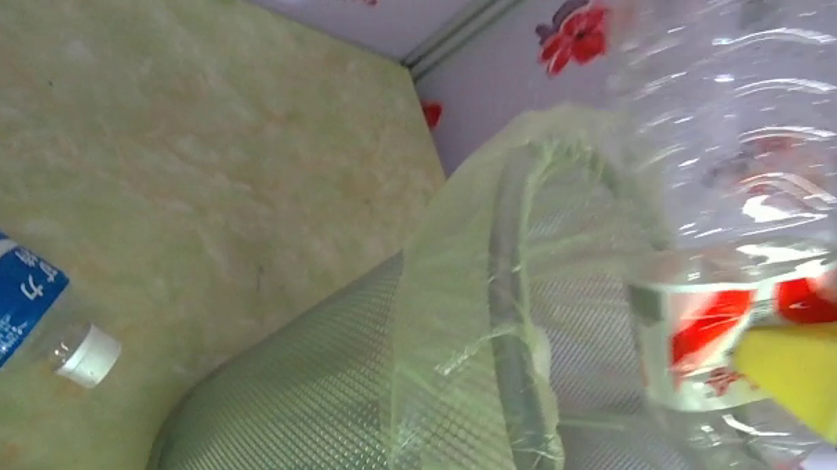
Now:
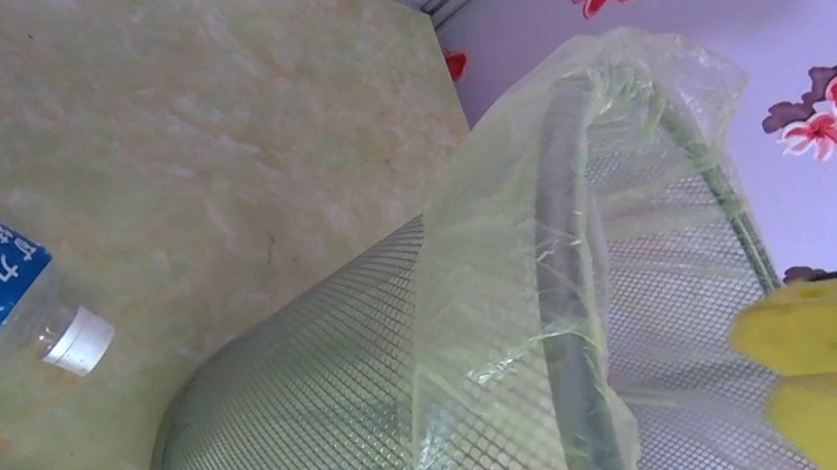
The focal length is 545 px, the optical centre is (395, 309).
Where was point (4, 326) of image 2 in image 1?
[27, 340]
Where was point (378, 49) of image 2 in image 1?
[360, 98]
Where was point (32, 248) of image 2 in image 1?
[54, 271]
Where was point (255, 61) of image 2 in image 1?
[249, 108]
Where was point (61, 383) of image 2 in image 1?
[67, 396]
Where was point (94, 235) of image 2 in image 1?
[101, 262]
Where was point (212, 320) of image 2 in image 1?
[205, 342]
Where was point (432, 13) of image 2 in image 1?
[411, 66]
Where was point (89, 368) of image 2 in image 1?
[97, 381]
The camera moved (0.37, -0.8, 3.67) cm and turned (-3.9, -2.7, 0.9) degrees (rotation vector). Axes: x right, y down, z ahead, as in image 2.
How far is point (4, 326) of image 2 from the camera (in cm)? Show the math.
Same point in image 1: (27, 340)
Lens distortion: small
Without the rotation = (27, 340) rotated by (3.9, 2.7, -0.9) degrees = (64, 308)
Shift in x = 64 − 4 = 60 px
Pixels from centre = 64 − 395 = -331 px
Depth = (focal length × move right − pixels from centre × move ahead) / shift = (545 × 0.37 − (-331) × 3.67) / 60 = (201.65 − (-1214.77)) / 60 = 1416.42 / 60 = 23.6 cm
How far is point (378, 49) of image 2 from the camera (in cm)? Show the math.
Same point in image 1: (360, 98)
Lens distortion: small
Without the rotation = (360, 98) rotated by (3.9, 2.7, -0.9) degrees = (381, 55)
Shift in y = 55 − 49 = 6 px, too small to triangulate
Estimated depth ≈ 60.3 cm
